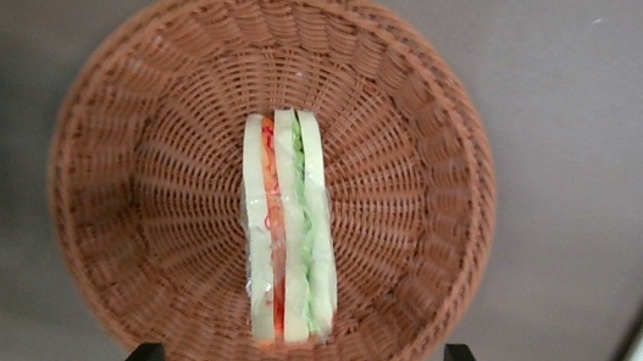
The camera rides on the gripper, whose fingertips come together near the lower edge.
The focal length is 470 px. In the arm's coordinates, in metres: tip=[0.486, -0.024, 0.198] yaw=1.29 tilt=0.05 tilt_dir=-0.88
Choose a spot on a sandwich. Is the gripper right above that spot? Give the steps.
Sandwich: pixel (289, 228)
Going straight down, the gripper lands at: (329, 237)
Offset right in the picture: about -0.024 m
Offset up in the picture: about 0.008 m
Picture right, in the arm's axes = (cos(yaw), sin(yaw)) = (cos(1.29), sin(1.29)) = (0.277, 0.961)
Picture up, in the arm's axes = (-sin(yaw), cos(yaw)) = (-0.961, 0.277)
Move = offset right * picture right + offset up * picture up = -0.024 * (0.277, 0.961) + 0.008 * (-0.961, 0.277) = (-0.014, -0.021) m
Target = tip + move = (0.486, -0.024) + (-0.014, -0.021) = (0.472, -0.045) m
Distance to move = sqrt((-0.014)^2 + (-0.021)^2) = 0.025 m
Lined up (within 0.02 m)? 0.025 >= 0.02, so no
